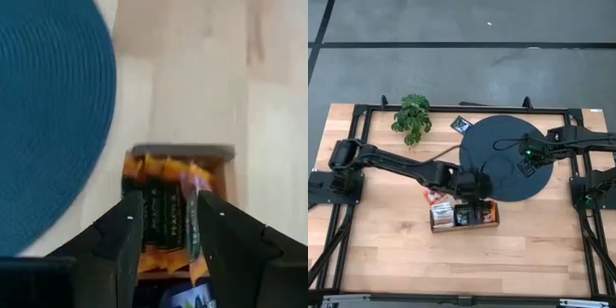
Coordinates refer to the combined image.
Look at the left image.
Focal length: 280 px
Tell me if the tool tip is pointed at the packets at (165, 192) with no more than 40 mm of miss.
yep

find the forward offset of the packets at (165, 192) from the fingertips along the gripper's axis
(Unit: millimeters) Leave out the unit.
55

